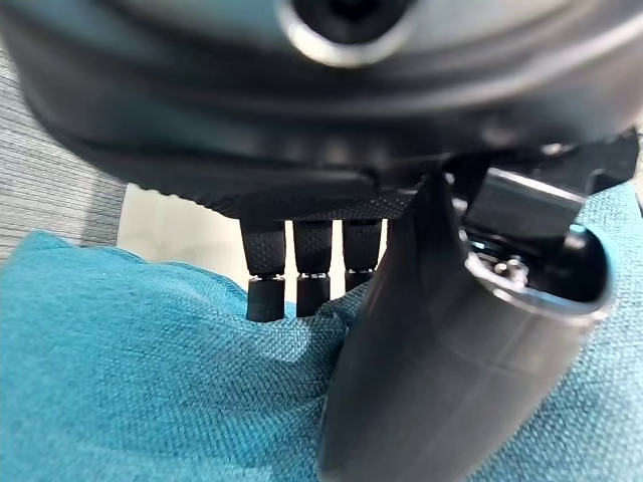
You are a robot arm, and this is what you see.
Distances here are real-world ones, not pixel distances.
Tell me how far it is between point [348, 148] and point [354, 444].
~3.0 inches
Tell me how far it is between point [372, 166] and point [443, 271].
~1.0 inches
Tell me how far it is between point [450, 329] and point [497, 225].
~0.9 inches
Point [354, 444] is less than 6 inches from camera, true? Answer yes or no.
yes
